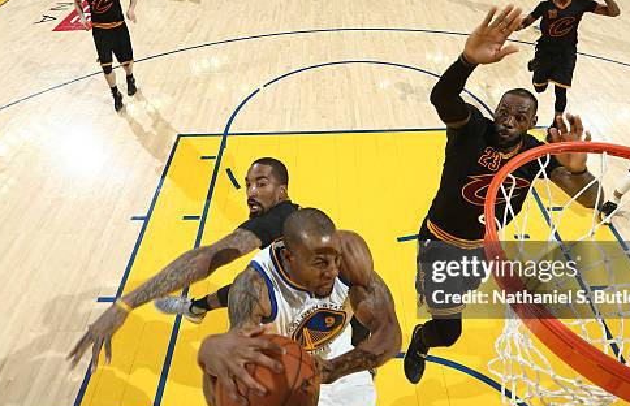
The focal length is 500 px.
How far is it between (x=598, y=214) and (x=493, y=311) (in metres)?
1.74

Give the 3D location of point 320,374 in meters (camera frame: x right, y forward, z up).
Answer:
(0.03, 2.13, -0.73)

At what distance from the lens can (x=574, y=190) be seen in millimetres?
3406

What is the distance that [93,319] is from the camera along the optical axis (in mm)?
4151

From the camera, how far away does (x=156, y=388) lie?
3630 millimetres

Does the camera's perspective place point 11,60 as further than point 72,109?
Yes

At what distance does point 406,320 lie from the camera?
3.94 metres

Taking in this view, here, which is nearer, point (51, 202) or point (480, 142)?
point (480, 142)

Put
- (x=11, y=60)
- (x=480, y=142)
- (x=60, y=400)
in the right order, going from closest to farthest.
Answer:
1. (x=480, y=142)
2. (x=60, y=400)
3. (x=11, y=60)

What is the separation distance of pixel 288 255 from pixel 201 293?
91.1 inches

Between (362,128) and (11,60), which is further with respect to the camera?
(11,60)

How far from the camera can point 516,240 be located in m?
3.88

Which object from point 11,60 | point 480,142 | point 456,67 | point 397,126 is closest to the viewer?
point 456,67

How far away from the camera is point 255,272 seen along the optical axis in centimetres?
233

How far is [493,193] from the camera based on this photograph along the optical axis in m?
2.49

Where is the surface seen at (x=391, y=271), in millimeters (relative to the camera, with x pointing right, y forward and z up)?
(670, 4319, -597)

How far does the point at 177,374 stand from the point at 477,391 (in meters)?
2.16

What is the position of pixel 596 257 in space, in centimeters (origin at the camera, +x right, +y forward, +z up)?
(255, 435, -49)

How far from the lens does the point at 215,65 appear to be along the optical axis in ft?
25.4

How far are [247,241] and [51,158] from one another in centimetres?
416

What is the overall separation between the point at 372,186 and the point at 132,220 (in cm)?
246

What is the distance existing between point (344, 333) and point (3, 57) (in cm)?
819

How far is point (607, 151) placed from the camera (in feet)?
8.65
